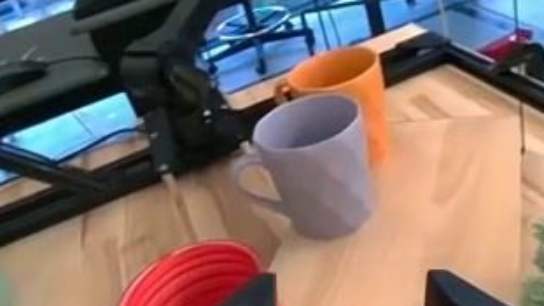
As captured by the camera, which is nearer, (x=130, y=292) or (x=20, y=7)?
(x=130, y=292)

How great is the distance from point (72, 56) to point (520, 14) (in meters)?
2.473

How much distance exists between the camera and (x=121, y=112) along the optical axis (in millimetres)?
1013

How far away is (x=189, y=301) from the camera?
1.119ft

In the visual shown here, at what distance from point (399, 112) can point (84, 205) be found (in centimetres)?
41.8

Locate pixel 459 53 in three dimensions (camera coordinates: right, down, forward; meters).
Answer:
(0.256, -0.135, 0.774)

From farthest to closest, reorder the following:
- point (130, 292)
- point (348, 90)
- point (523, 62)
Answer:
point (523, 62) → point (348, 90) → point (130, 292)

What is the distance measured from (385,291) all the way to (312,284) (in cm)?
6.0

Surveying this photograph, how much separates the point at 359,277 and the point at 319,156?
3.85 inches

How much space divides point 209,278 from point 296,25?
3.270 meters

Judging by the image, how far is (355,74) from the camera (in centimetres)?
56.2

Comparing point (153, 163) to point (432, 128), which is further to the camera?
point (153, 163)

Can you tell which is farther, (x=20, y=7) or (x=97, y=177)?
(x=20, y=7)

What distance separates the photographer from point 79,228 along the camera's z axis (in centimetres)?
70.5

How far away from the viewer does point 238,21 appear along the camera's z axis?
3509 mm

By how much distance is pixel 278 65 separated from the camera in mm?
3186

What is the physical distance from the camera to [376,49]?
88.7 centimetres

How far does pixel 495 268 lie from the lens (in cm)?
39.4

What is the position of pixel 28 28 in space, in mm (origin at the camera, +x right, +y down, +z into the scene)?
(-564, -286, 1374)

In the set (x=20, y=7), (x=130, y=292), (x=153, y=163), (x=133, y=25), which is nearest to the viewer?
(x=130, y=292)

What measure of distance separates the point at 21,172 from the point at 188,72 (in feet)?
0.766

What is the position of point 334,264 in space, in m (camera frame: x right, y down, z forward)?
(0.051, 0.090, 0.447)

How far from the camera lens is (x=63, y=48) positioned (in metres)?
1.164
